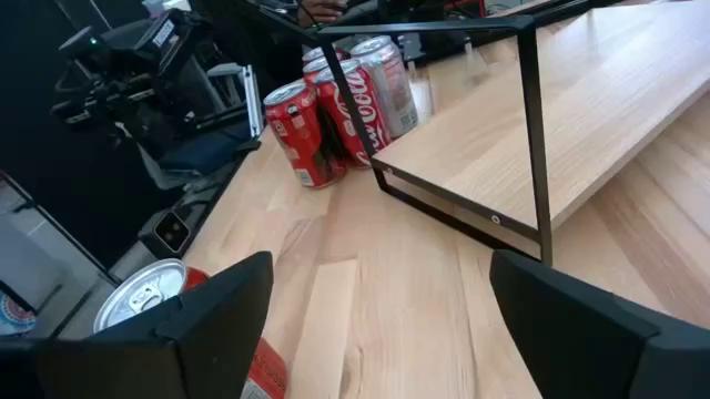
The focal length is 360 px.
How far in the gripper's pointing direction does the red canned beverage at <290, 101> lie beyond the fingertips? 319mm
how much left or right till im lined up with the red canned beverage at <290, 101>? left: 81mm
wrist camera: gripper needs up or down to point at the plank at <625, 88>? up
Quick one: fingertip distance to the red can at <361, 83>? 338mm
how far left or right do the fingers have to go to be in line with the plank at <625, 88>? right: 240mm
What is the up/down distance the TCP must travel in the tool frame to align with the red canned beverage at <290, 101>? up: 19mm
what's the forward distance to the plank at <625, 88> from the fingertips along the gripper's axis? 251mm
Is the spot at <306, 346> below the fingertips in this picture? yes
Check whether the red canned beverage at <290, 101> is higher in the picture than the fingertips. yes
